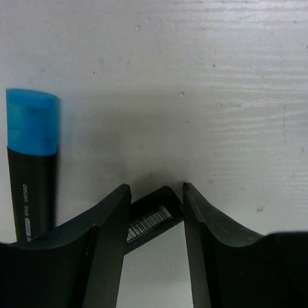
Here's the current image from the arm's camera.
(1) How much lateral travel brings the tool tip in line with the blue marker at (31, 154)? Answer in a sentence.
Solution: The left/right gap between the gripper fingers and the blue marker at (31, 154) measures 7cm left.
